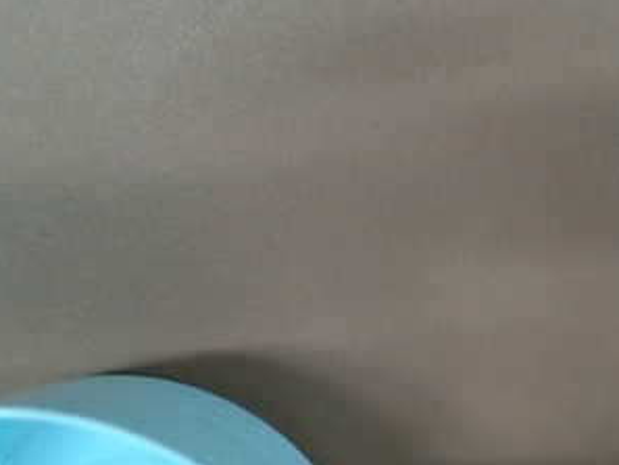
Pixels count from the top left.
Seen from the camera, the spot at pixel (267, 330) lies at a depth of seventeen centimetres.
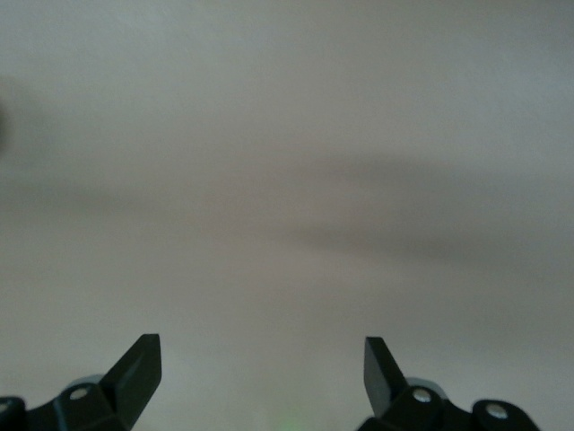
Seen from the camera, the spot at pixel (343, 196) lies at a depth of forty-eight centimetres.
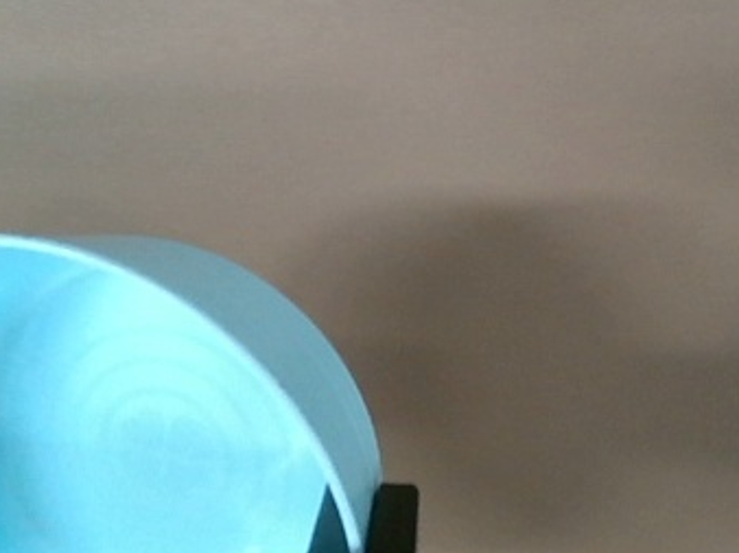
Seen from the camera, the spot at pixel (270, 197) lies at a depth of twenty-seven centimetres.
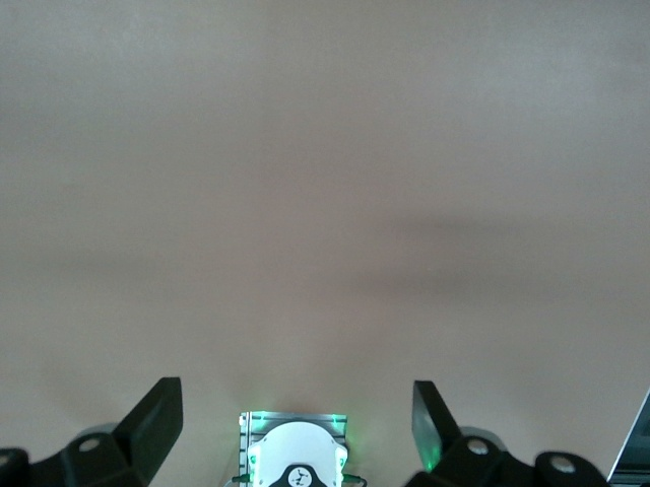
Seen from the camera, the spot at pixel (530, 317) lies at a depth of sixty-eight centimetres.
